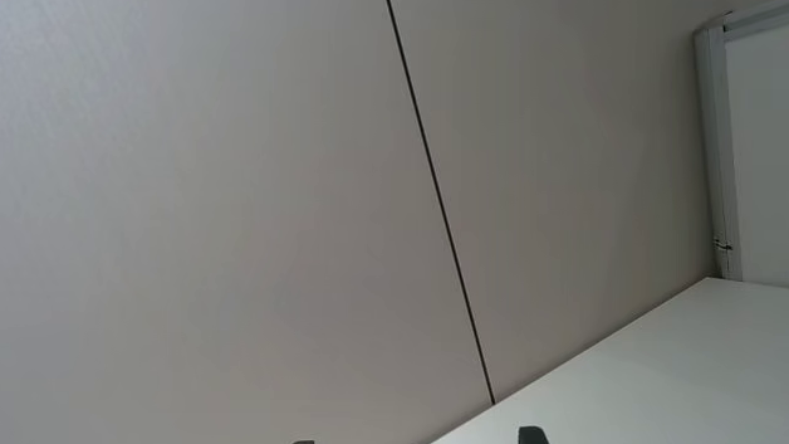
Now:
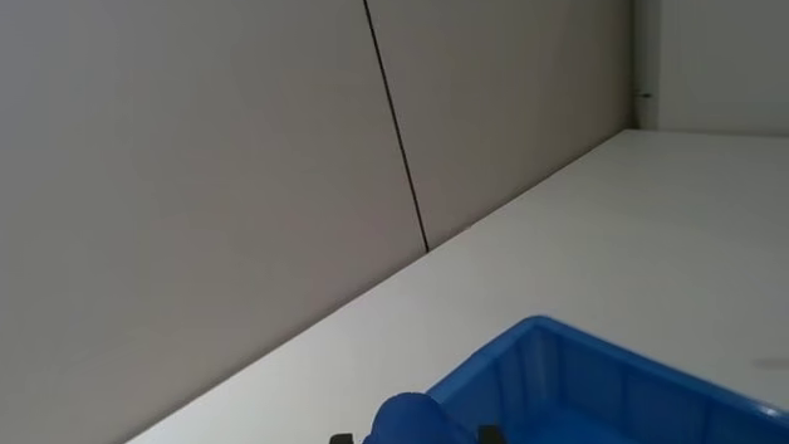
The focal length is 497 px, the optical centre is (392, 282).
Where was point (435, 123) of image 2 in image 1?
[501, 284]
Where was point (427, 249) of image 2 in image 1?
[492, 402]
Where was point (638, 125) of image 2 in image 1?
[721, 273]
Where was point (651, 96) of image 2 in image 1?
[732, 248]
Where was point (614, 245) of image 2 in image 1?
[687, 420]
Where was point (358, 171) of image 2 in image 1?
[425, 331]
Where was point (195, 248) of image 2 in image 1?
[272, 403]
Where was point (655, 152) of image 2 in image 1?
[738, 308]
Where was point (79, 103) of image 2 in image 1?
[190, 287]
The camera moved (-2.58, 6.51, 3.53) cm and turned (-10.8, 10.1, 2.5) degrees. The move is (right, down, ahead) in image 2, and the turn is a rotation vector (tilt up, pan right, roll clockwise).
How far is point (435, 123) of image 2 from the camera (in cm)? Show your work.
Match in image 1: (501, 284)
Lens distortion: small
With the camera's turn undone = (501, 284) rotated by (10.8, -10.1, -2.5) degrees = (411, 187)
Disparity in y = 187 − 123 = 64 px
Pixels from centre = 187 − 282 = -95 px
Depth = (focal length × move down − pixels from centre × move ahead) ÷ disparity = (497 × 6.51 − (-95) × 3.53) ÷ 64 = (3235.47 − (-335.35)) ÷ 64 = 3570.82 ÷ 64 = 55.8 cm
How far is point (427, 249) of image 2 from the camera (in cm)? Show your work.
Match in image 1: (492, 402)
Lens distortion: small
With the camera's turn undone = (492, 402) rotated by (10.8, -10.1, -2.5) degrees = (404, 302)
Disparity in y = 302 − 249 = 53 px
Pixels from centre = 302 − 282 = 20 px
Depth = (focal length × move down − pixels from centre × move ahead) ÷ disparity = (497 × 6.51 − 20 × 3.53) ÷ 53 = (3235.47 − 70.6) ÷ 53 = 3164.87 ÷ 53 = 59.7 cm
